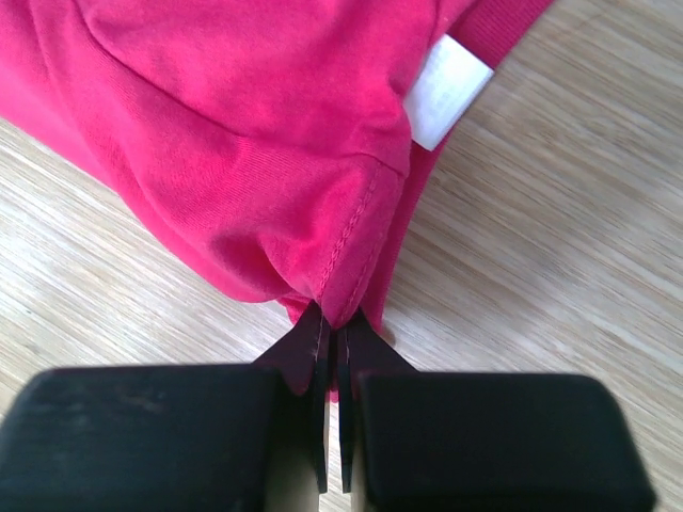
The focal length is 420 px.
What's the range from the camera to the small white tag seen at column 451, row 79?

around 117 millimeters

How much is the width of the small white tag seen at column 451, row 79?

around 16 millimeters

